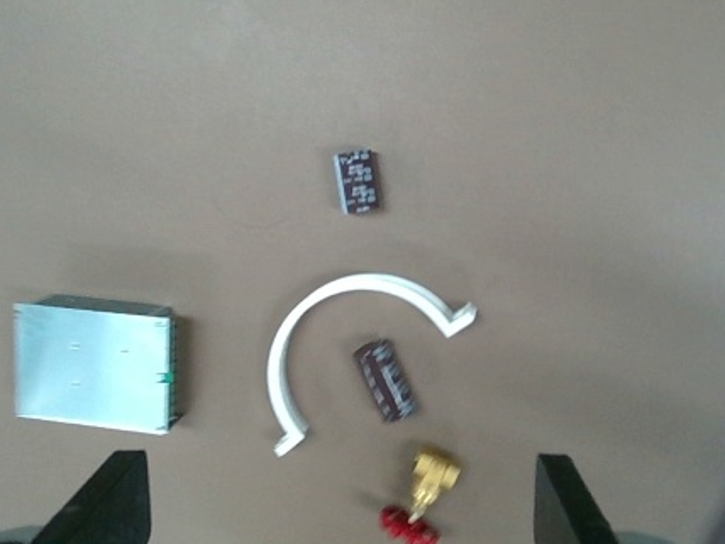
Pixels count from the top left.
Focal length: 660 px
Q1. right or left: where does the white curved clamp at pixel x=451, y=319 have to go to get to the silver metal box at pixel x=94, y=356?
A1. left

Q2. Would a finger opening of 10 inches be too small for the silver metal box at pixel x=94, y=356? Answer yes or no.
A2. no

